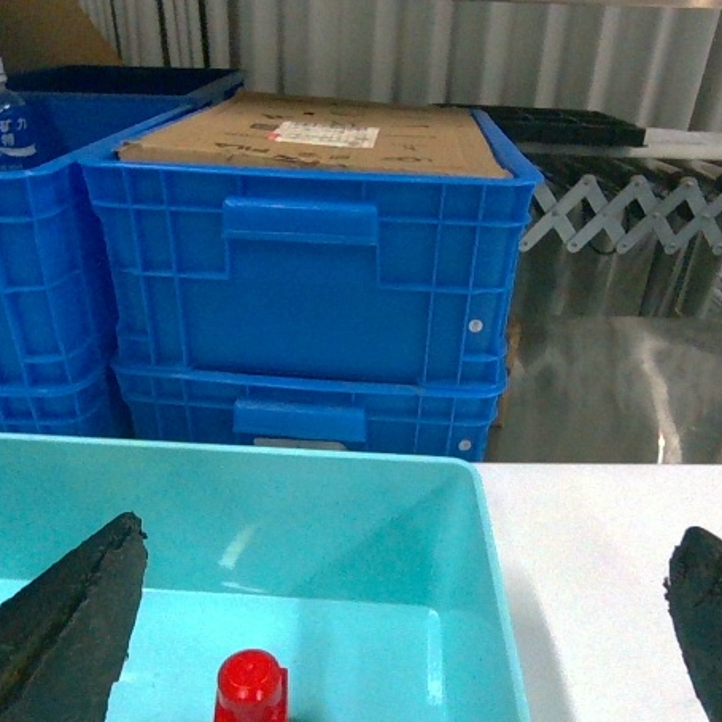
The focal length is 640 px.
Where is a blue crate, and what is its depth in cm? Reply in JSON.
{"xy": [312, 274], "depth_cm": 45.1}
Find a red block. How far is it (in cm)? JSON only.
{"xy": [252, 703], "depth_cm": 25.0}
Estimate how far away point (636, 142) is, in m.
1.31
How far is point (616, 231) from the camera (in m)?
1.29
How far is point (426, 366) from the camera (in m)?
0.48
